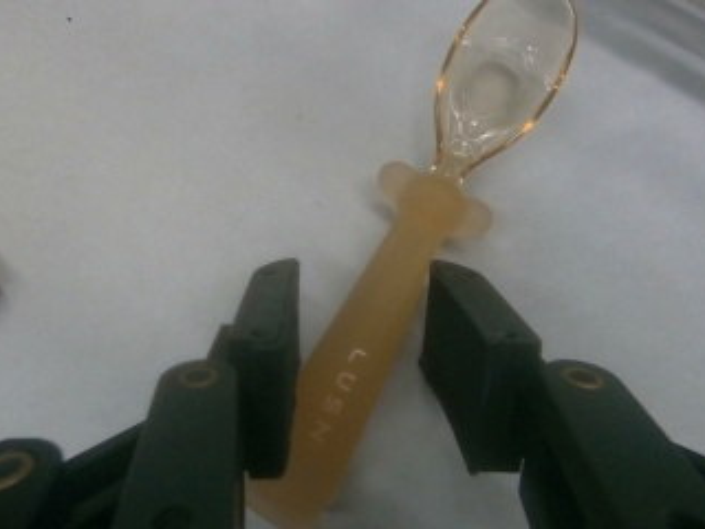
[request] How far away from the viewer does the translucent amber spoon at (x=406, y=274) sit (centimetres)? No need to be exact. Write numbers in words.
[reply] eleven centimetres
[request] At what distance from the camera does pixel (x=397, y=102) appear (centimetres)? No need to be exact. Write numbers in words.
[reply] thirteen centimetres
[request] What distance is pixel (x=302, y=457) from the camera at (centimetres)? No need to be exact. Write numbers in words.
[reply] eight centimetres
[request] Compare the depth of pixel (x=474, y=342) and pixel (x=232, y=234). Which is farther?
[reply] pixel (x=232, y=234)
